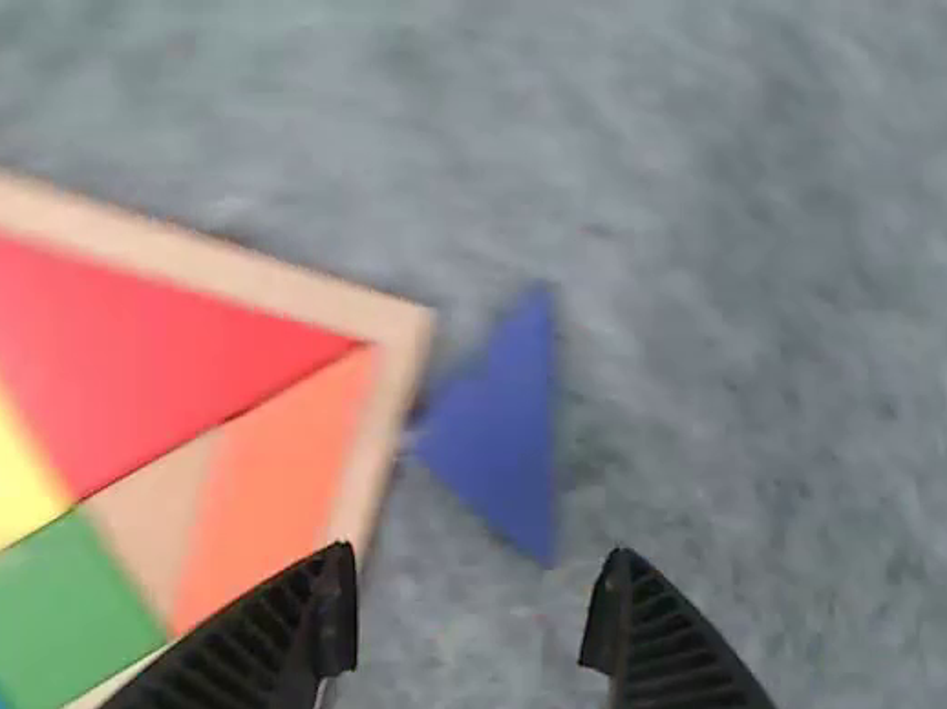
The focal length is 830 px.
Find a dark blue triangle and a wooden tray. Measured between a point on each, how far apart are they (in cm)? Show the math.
Dark blue triangle: pixel (501, 430), depth ~ 19.4 cm
Wooden tray: pixel (397, 337), depth ~ 18.6 cm
Offset in the image plane ~ 3.2 cm
Depth offset = 19.4 - 18.6 = 0.8 cm
Distance = sqrt(offset in the image plane**2 + depth offset**2) = sqrt(3.2**2 + 0.8**2) = 3.3 cm
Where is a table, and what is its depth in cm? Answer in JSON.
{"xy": [766, 220], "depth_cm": 20.0}
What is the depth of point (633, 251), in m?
0.196
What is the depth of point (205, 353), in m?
0.179
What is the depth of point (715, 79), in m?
0.192
